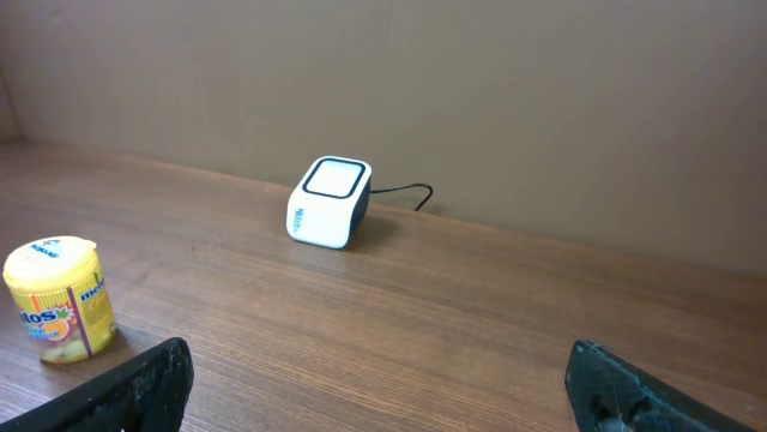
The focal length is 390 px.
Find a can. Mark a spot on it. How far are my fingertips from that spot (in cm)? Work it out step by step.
Where the fingertips would meet: at (379, 357), depth: about 9.5 cm
Can: at (52, 270), depth: about 28.9 cm
Forward = object depth - fingertip depth = 28.9 - 9.5 = 19.4 cm
Right of the fingertips: about -24.6 cm
Down from the fingertips: about 0.7 cm
Straight-line distance = sqrt(forward^2 + right^2 + down^2) = sqrt(19.4^2 + (-24.6)^2 + 0.7^2) = 31.3 cm
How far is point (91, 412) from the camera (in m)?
0.063
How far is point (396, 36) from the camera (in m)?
0.564
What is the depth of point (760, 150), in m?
0.485
